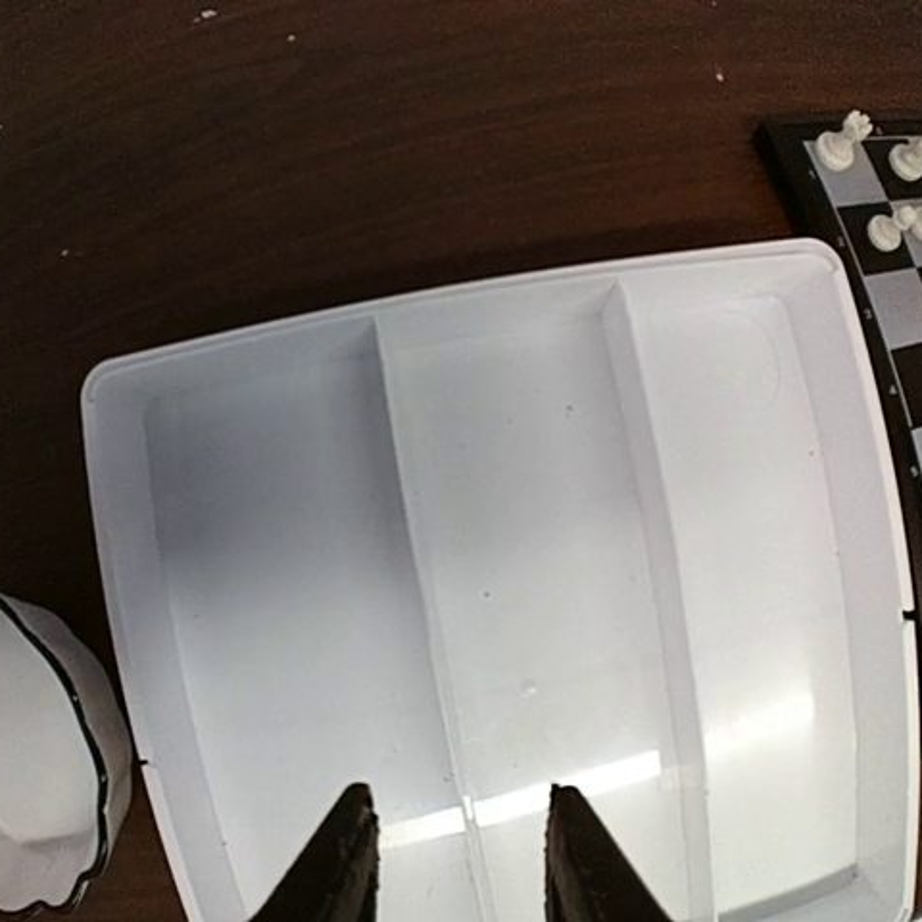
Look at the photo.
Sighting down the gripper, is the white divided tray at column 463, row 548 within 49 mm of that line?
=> Yep
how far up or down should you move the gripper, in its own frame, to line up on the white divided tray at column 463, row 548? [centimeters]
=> 2.8 down
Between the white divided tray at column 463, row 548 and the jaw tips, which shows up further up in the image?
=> The white divided tray at column 463, row 548
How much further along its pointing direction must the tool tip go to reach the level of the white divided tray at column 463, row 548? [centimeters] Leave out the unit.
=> 13.2
